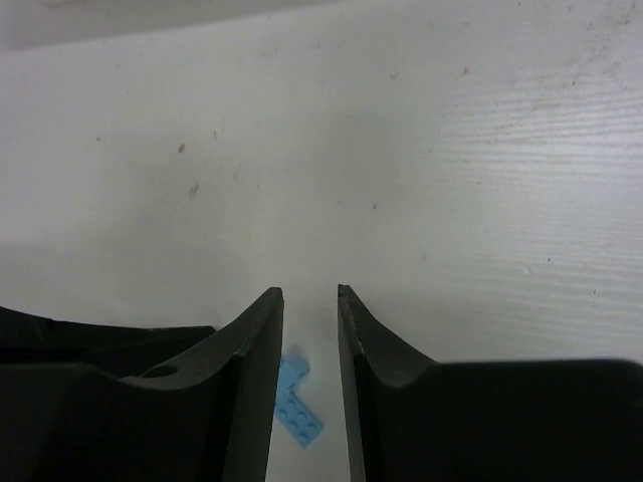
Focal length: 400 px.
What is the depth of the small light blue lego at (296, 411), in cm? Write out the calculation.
True size: about 4.7 cm
Opposite edges: (284, 357), (305, 446)
Apparent size = sqrt((305 - 284)^2 + (446 - 357)^2) = 91 px
Distance = focal length * true size / apparent size = 400 * 4.7 / 91 = 20.7 cm
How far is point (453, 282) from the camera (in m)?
0.181
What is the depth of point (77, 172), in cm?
26.8
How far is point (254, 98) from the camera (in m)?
0.219
